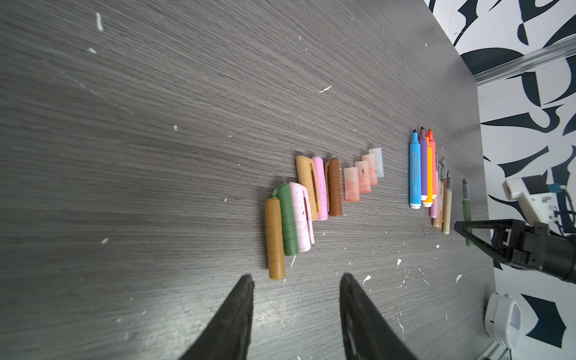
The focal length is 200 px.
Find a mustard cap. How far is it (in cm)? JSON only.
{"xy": [274, 240], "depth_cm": 15.8}
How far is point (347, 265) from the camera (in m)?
0.223
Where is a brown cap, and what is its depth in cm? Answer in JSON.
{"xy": [334, 187], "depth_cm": 20.8}
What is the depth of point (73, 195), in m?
0.107
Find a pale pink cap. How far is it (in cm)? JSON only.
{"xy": [301, 214], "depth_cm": 17.8}
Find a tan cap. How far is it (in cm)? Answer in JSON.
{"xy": [307, 184], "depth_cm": 18.7}
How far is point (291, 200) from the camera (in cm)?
17.5
